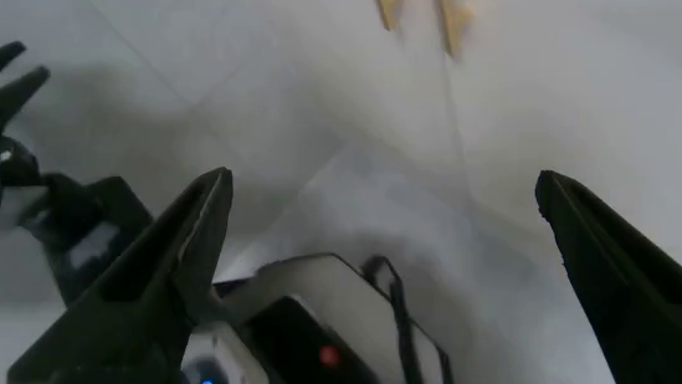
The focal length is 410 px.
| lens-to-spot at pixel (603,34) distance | 26 centimetres |
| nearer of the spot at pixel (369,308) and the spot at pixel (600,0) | the spot at pixel (600,0) |
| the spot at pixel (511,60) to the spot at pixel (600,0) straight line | 10 centimetres |
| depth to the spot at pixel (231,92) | 73 centimetres |
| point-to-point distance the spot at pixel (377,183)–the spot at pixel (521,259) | 37 centimetres |
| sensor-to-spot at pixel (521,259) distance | 81 centimetres |
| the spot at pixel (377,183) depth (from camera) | 100 centimetres |
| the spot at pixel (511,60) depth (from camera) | 34 centimetres |
